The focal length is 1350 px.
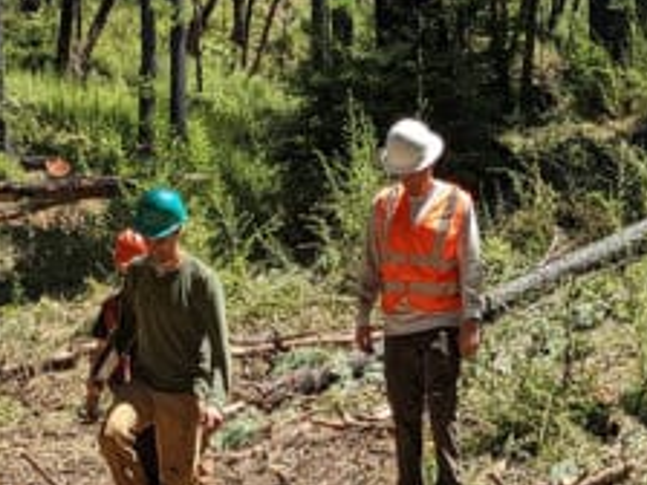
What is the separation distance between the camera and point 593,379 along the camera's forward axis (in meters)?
6.81

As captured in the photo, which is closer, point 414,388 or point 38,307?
point 414,388

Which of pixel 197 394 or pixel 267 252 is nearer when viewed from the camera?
pixel 197 394

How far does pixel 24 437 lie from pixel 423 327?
3.35 metres

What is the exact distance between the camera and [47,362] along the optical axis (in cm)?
911

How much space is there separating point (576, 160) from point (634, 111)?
2016 mm

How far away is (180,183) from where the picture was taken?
1256cm

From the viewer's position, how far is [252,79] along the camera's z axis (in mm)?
22668

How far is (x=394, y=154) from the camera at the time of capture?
542 cm

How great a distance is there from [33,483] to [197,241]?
4506 mm

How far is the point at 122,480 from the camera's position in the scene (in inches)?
220

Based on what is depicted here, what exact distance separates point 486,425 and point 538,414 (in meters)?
0.28

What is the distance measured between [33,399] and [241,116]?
9953mm

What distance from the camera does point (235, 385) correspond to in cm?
828

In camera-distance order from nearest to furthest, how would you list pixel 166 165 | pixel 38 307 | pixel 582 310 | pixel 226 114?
1. pixel 582 310
2. pixel 38 307
3. pixel 166 165
4. pixel 226 114

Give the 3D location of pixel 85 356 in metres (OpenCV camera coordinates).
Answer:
(-1.63, 0.78, 9.27)

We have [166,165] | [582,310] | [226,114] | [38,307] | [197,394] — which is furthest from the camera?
[226,114]

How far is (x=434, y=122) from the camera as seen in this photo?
11.4 metres

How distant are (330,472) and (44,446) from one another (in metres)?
1.89

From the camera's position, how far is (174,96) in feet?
58.5

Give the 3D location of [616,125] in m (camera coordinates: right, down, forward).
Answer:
(2.73, -1.09, 12.56)

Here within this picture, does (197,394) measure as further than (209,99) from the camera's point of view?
No

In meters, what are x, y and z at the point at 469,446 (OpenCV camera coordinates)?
(0.73, 1.02, 6.70)
